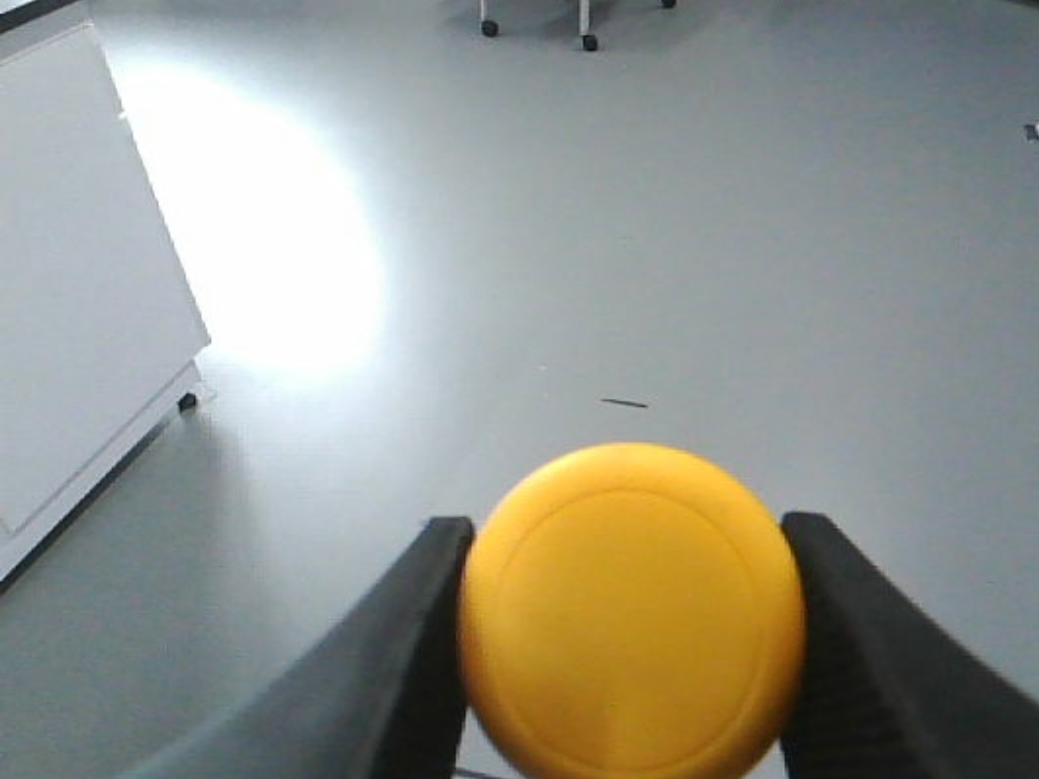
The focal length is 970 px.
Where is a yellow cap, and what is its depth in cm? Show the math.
Position in the image: (632, 637)
Edge pixels: (460, 629), (803, 629)
Apparent span = 803 - 460 = 343 px
True span ≈ 3.5 cm
Depth = focal length × true span / apparent span = 970 × 3.5 / 343 = 9.9 cm
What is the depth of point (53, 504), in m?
1.564
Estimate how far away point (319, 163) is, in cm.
273.0
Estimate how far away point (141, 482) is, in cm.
170.1
